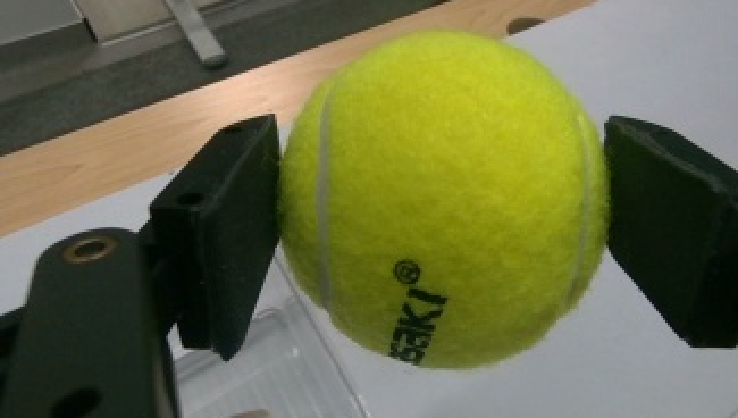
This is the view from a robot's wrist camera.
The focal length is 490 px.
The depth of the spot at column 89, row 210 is 0.317m.
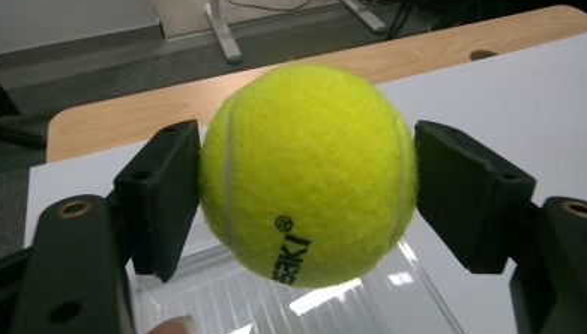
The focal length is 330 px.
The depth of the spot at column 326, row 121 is 0.085m.
